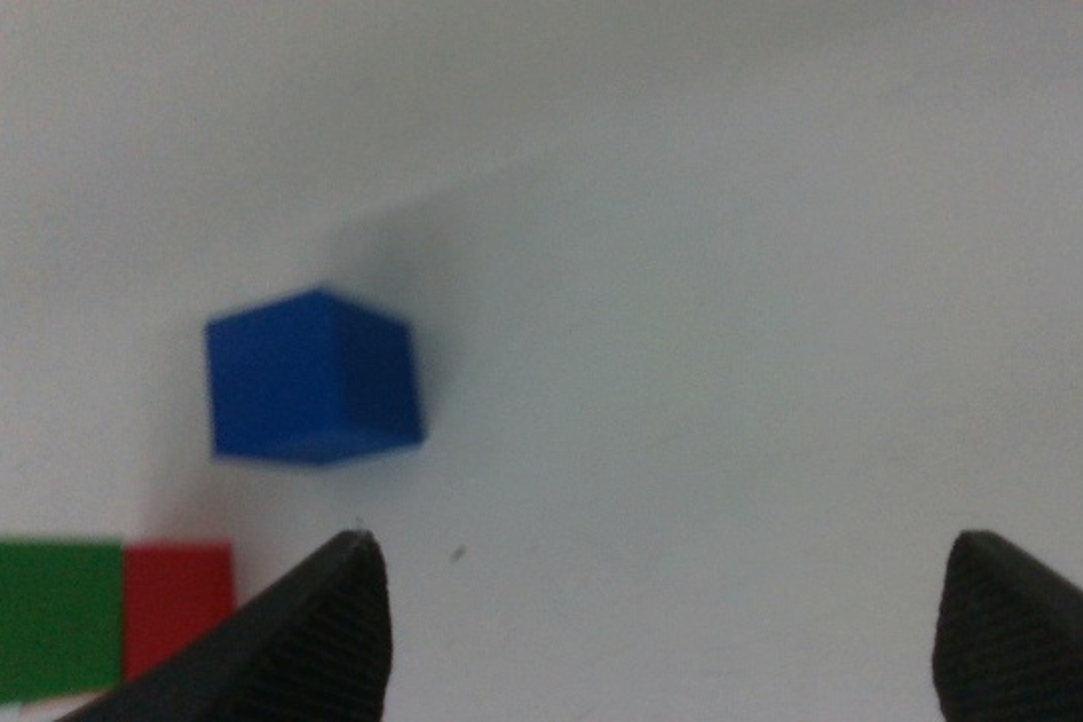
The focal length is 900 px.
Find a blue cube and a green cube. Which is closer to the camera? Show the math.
Blue cube: at (309, 376), depth ≈ 29.7 cm
Green cube: at (43, 614), depth ≈ 26.1 cm
Compare the depths: 26.1 < 29.7
Closer: green cube
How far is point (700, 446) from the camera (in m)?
0.30
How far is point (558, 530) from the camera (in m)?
0.31
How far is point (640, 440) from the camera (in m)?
0.31
